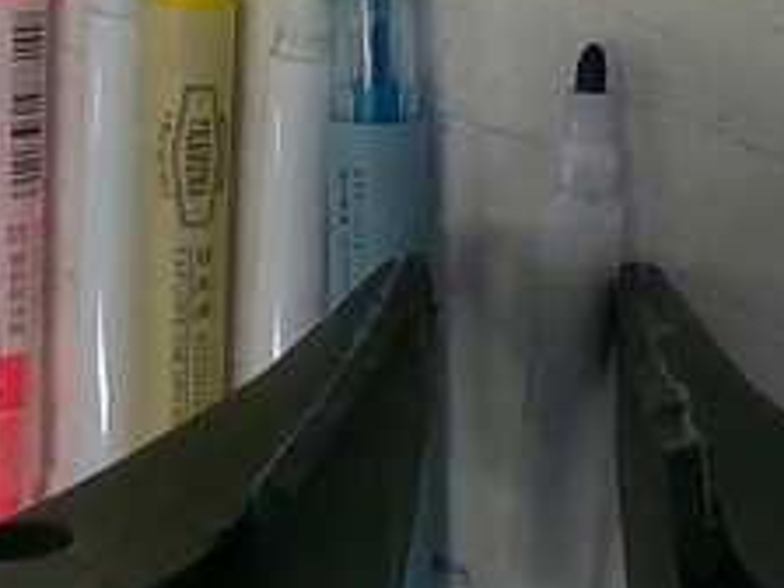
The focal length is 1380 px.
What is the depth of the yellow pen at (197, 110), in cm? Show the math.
True size ≈ 1.1 cm
Edge pixels: (142, 109), (232, 112)
Apparent size = √((232 − 142)² + (112 − 109)²) = 90 px
Depth = focal length × true size / apparent size = 1380 × 1.1 / 90 = 16.9 cm
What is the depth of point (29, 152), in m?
0.175
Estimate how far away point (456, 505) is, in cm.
16.5
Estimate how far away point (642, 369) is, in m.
0.113
